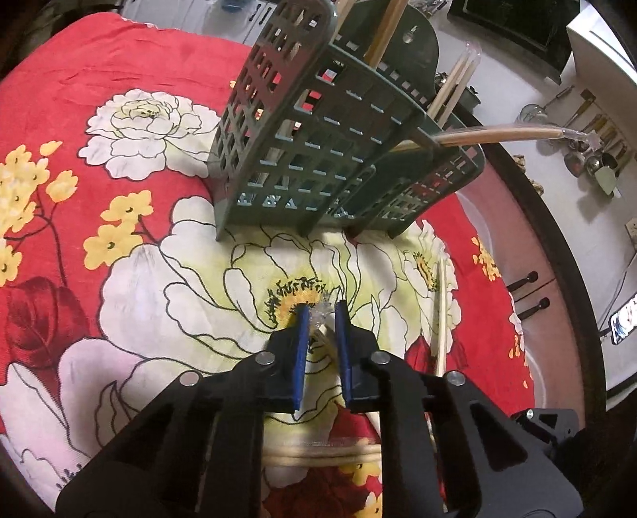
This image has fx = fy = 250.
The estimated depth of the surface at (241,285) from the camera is 11.1 cm.
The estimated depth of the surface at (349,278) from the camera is 15.5 cm.
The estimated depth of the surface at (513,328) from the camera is 30.1 cm.
